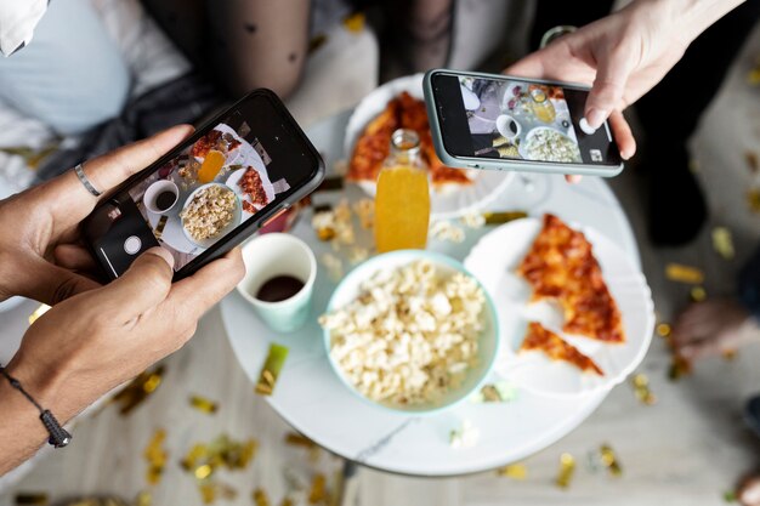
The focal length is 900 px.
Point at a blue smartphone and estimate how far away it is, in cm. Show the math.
Position in the image: (516, 125)
Opposite edges: (426, 103), (618, 149)
Span in pixels = sqrt((618 - 426)**2 + (149 - 103)**2) = 197 px
Real span ~ 15.9 cm
Depth = focal length * real span / span in pixels = 900 * 15.9 / 197 = 72.6 cm
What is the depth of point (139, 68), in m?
0.974
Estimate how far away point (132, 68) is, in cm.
97.6
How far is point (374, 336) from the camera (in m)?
0.723
